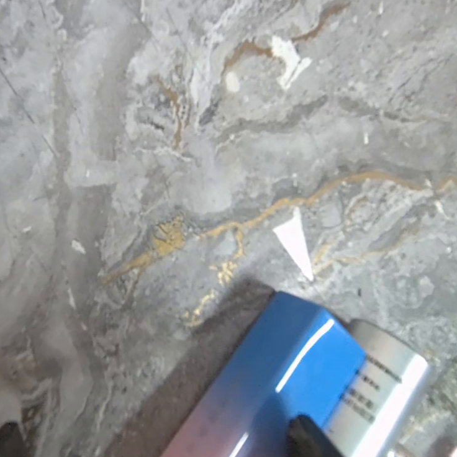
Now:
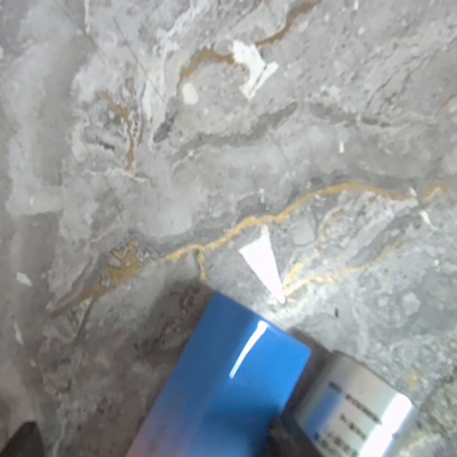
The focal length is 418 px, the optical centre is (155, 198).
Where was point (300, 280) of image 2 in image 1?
[327, 260]
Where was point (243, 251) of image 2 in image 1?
[277, 230]
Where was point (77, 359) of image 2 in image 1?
[124, 324]
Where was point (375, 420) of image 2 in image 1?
[396, 379]
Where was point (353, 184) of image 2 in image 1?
[376, 173]
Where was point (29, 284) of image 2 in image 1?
[83, 252]
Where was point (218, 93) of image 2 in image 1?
[257, 83]
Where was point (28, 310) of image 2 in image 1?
[82, 276]
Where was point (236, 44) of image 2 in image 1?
[274, 39]
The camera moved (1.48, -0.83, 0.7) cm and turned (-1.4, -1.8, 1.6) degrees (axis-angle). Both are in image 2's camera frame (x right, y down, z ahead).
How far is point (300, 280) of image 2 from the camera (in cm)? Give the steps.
Match in image 1: (327, 260)
Lens distortion: small, but non-square pixels can throw off triangulation
Depth by eye ≈ 11.2 cm
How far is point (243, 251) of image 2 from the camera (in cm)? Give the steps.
Match in image 1: (277, 230)
Lens distortion: small
Without the rotation = (277, 230) rotated by (1.4, 1.8, -1.6) degrees = (292, 216)
Disparity in x = 292 − 243 = 49 px
Pixels from centre = 292 − 155 = 137 px
Depth = (focal length × move right − pixels from centre × move ahead) ÷ disparity = (418 × 1.48 − 137 × 0.7) ÷ 49 = (618.64 − 95.9) ÷ 49 = 522.74 ÷ 49 = 10.7 cm
